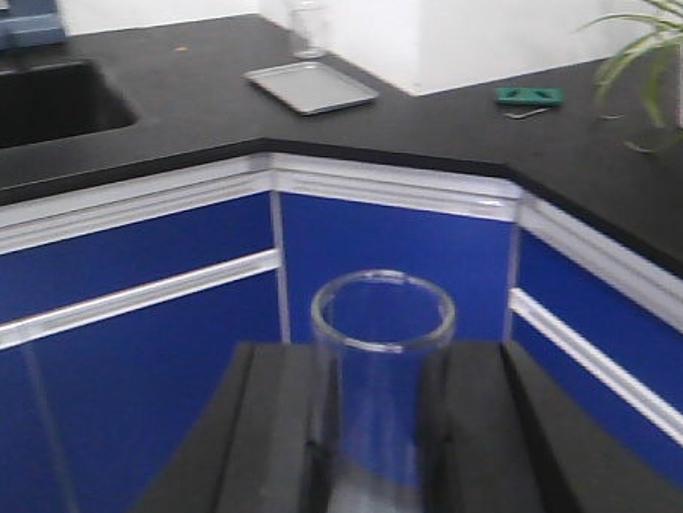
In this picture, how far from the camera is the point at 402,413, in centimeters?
Maybe 9.3 centimeters.
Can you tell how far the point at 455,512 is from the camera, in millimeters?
About 82 millimeters.
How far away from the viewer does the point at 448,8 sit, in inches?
About 46.4 inches.
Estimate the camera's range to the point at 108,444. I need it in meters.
Approximately 1.254 meters.
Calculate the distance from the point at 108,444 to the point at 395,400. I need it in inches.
Best guess: 49.3 inches.
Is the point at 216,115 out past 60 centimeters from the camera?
Yep
